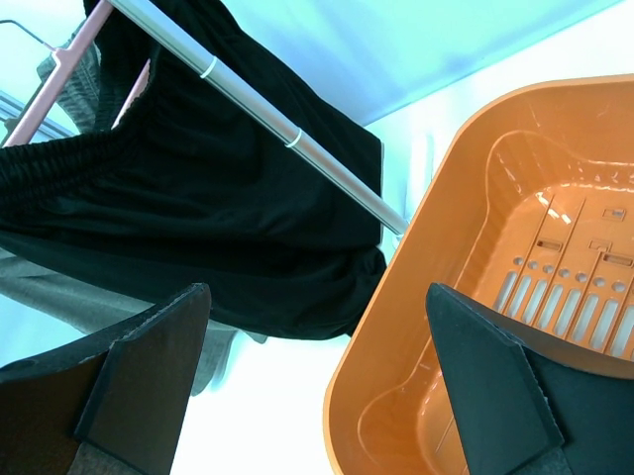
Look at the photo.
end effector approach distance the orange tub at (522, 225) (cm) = 22
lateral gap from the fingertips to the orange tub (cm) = right 23
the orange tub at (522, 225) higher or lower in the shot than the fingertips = higher
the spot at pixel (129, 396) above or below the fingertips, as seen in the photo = below
